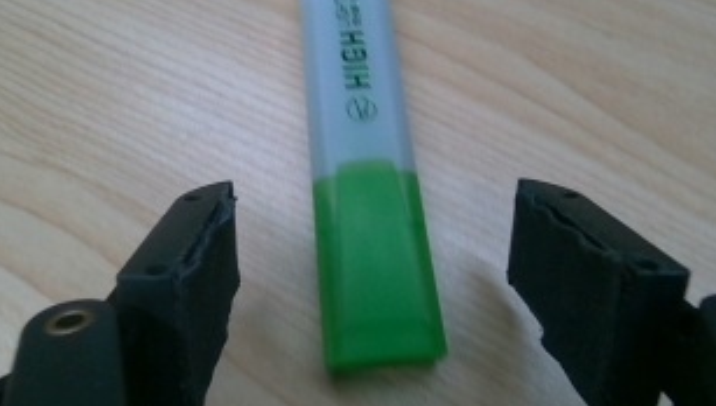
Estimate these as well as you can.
Operator: How far is pixel x=66, y=50 from me, looking through this camera? [centimetres] Just the number.
Robot: 14.4
Operator: Quick one: pixel x=637, y=75 or pixel x=469, y=253, which is farther out from the camera?
Robot: pixel x=637, y=75
Operator: Work out how far pixel x=460, y=346 is from the camera's viewpoint. [centimetres] Just the number.
Robot: 11.2
Operator: Which is nearer to us in this shot, pixel x=623, y=232 or pixel x=682, y=71?
Robot: pixel x=623, y=232
Operator: What's the range from the camera to pixel x=684, y=225? [centimetres] Just the number.
Robot: 12.6
Operator: what's the real distance pixel x=469, y=253 to pixel x=460, y=346
[centimetres] Just the number.
Robot: 2.2
